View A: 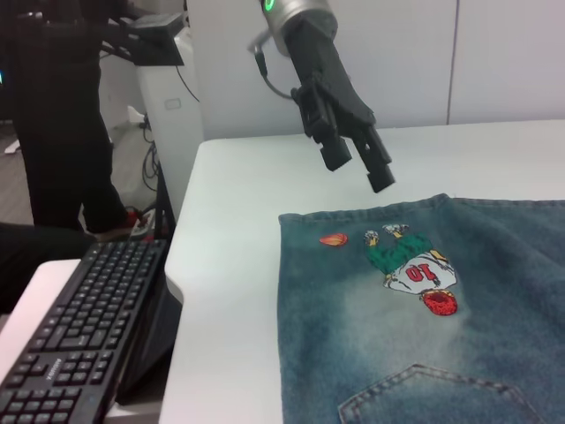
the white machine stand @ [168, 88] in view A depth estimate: 60.9 in
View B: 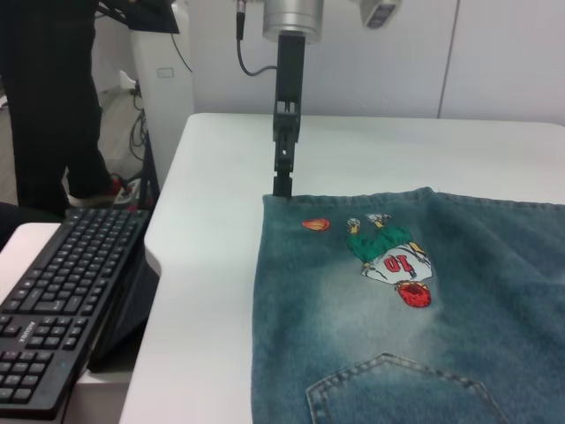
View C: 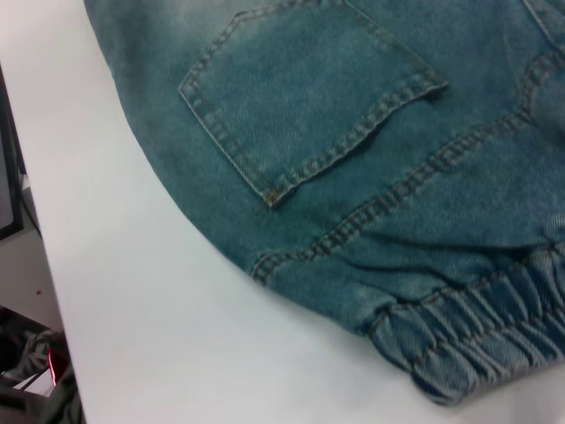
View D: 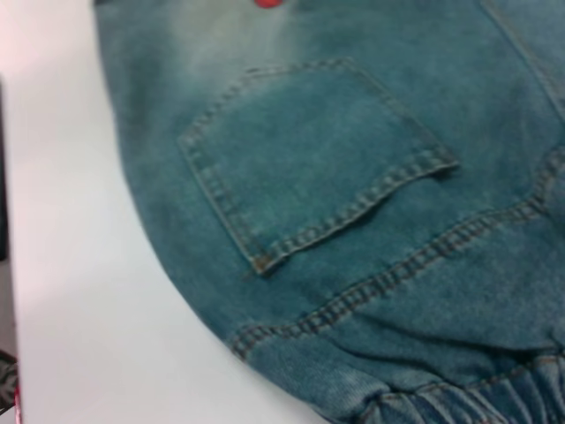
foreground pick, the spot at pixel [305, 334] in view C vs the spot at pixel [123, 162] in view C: The spot at pixel [305, 334] in view C
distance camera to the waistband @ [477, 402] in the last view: 8.6 in
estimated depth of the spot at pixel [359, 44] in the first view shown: 31.6 in
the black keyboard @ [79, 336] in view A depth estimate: 27.2 in
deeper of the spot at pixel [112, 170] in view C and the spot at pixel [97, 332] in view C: The spot at pixel [112, 170] in view C
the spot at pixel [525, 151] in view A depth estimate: 28.6 in
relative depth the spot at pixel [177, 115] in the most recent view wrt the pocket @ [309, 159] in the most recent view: 2.2 in
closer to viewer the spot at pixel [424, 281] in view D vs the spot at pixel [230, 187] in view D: The spot at pixel [424, 281] in view D
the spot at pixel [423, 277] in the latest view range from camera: 9.7 in
